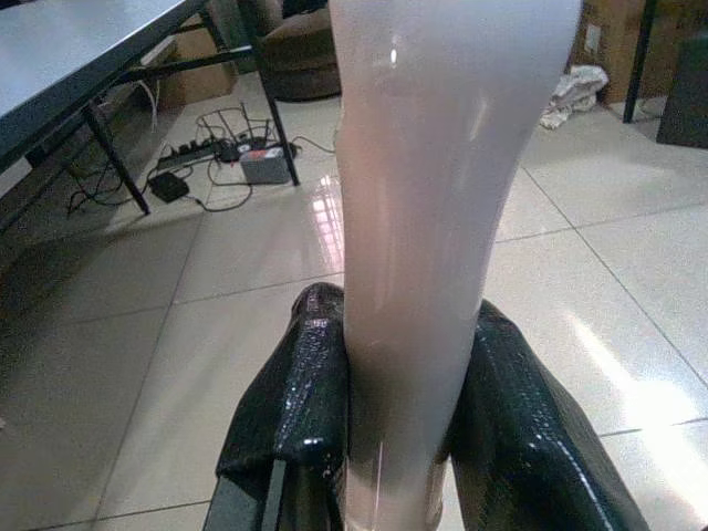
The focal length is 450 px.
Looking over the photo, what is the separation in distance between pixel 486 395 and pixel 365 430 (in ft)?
0.072

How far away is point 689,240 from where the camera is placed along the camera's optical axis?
0.963 m

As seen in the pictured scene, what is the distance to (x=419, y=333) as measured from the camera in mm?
60

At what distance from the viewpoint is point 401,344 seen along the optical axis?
6.2 cm

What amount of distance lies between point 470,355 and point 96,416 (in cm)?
101.5

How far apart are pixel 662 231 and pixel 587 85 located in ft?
2.243

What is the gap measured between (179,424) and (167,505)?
14.4 cm

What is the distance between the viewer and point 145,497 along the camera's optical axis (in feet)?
2.449

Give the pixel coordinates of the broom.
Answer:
[426,221]

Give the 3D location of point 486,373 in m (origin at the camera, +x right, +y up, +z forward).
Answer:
(0.018, -0.015, 0.064)

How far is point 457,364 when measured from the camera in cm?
6.5

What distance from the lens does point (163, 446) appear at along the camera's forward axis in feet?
2.653

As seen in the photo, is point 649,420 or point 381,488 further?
point 649,420

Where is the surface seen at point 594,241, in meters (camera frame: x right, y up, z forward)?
(0.533, 0.054, 1.015)

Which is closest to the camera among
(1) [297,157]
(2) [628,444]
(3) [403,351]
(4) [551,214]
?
(3) [403,351]

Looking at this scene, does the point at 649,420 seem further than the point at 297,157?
No

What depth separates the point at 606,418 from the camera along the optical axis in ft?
2.362

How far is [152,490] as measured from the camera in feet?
2.468

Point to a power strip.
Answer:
(188, 155)
